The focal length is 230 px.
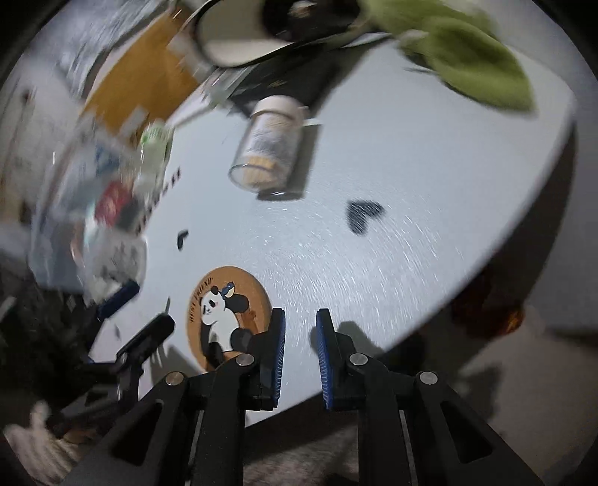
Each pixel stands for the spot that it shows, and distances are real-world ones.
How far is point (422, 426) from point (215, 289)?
0.185m

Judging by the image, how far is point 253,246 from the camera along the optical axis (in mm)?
193

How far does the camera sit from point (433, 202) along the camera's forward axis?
0.132 meters

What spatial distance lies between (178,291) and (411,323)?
23.1 cm

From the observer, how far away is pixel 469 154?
12.4 centimetres

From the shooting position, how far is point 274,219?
0.623 feet

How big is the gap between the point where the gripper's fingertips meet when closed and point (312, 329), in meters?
0.025

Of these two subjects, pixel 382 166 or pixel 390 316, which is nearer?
pixel 390 316

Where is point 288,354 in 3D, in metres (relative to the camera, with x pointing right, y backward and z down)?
(-0.009, -0.153, 0.069)

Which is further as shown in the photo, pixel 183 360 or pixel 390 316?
pixel 183 360

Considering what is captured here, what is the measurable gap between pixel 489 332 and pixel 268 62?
3.135ft

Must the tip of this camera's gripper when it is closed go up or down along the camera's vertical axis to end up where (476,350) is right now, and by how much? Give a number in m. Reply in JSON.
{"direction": "down", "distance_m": 0.296}

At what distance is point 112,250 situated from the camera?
0.794 ft

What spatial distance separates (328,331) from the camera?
99mm

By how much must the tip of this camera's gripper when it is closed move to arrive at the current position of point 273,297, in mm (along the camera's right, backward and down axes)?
(-22, -41, -6)

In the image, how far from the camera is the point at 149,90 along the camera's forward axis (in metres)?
0.701

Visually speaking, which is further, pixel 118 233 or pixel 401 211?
pixel 118 233

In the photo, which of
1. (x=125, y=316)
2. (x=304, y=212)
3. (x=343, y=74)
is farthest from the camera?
(x=125, y=316)

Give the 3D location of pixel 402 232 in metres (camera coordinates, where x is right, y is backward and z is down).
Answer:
(0.065, -0.138, -0.016)

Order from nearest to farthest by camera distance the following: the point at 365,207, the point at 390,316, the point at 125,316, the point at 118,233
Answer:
1. the point at 390,316
2. the point at 365,207
3. the point at 118,233
4. the point at 125,316

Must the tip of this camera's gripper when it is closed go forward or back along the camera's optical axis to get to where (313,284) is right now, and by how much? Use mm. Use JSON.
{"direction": "forward", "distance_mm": 29}

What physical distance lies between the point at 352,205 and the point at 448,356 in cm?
79.5

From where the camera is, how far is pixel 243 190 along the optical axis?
0.722 feet

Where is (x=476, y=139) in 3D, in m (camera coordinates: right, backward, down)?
(0.136, -0.123, -0.092)

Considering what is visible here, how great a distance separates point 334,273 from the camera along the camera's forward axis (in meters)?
0.153

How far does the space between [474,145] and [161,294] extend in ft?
1.171

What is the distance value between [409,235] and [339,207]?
0.056 m
